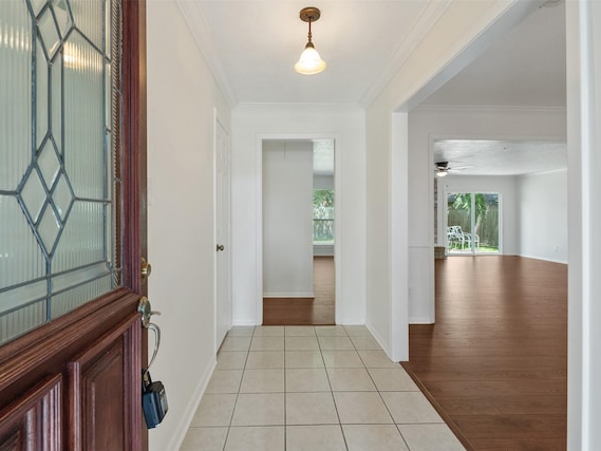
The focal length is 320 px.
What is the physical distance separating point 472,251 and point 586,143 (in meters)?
10.7

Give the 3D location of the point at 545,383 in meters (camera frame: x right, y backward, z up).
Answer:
(1.80, -2.34, -1.17)

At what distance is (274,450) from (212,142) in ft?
7.21

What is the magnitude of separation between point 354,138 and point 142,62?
9.32ft

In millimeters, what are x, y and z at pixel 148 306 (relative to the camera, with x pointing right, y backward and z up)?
(-503, -1046, -269)

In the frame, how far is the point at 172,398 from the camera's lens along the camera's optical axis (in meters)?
1.64

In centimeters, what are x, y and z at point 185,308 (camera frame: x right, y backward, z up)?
(-68, -187, -49)

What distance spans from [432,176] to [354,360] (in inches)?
89.6

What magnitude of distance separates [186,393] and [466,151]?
20.6 ft

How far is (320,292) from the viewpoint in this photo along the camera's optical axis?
5.21m

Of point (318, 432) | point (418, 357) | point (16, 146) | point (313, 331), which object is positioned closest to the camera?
point (16, 146)

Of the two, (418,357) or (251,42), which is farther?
(418,357)

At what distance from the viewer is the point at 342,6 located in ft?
6.33

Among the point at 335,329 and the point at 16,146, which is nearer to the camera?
the point at 16,146

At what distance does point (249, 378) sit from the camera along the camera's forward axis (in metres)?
2.39

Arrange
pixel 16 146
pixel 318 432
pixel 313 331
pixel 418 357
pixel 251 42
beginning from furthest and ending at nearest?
1. pixel 313 331
2. pixel 418 357
3. pixel 251 42
4. pixel 318 432
5. pixel 16 146

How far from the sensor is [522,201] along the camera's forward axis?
999 cm

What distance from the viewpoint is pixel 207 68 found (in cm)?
245

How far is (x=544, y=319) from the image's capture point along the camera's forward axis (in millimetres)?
3752

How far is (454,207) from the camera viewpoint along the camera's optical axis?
10.6m

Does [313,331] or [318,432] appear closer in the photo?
[318,432]

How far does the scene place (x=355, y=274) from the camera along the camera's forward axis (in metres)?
3.61

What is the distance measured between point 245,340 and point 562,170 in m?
9.51
